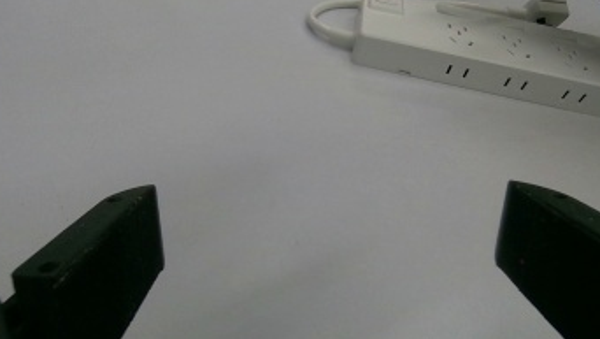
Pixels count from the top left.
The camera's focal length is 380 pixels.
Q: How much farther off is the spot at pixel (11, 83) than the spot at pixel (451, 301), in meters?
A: 0.051
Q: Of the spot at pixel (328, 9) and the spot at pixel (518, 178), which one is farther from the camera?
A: spot at pixel (328, 9)
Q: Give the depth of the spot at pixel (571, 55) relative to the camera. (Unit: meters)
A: 0.299
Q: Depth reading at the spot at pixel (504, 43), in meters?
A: 0.296
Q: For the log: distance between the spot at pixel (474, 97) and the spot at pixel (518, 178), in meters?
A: 0.079
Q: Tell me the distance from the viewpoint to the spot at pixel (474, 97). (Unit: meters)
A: 0.284
